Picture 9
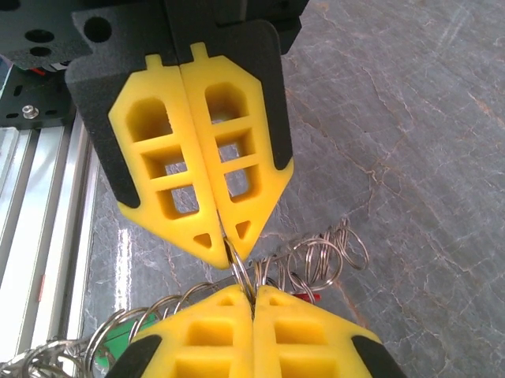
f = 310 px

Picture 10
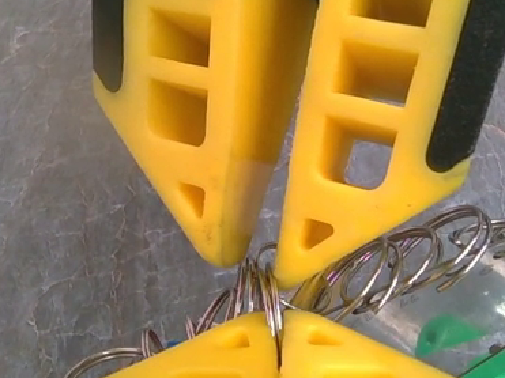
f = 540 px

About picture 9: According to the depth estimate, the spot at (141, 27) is 75 mm from the camera.
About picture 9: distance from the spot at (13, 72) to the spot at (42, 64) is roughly 302 mm
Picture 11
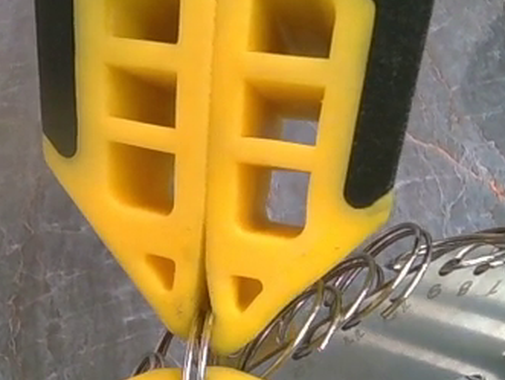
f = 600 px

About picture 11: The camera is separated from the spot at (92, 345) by 234 mm.
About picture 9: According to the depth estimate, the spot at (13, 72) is 322 mm from the camera.
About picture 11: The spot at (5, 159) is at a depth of 285 mm.
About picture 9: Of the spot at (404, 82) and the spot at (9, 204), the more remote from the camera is the spot at (404, 82).
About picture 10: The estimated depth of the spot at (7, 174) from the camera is 290 mm.
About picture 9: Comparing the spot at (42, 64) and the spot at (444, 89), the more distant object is the spot at (444, 89).
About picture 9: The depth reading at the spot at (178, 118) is 80 mm.
